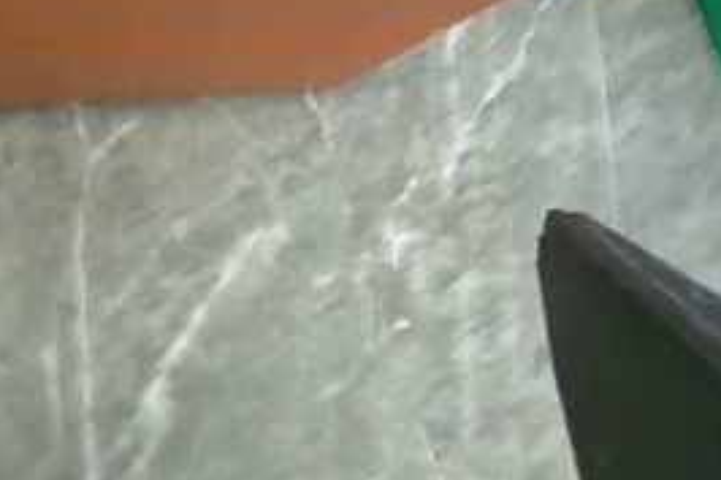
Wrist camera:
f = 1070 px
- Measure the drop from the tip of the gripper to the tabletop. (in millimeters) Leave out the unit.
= 245
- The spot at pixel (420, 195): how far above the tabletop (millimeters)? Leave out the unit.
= 0
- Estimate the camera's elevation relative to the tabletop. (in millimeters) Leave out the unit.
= 372
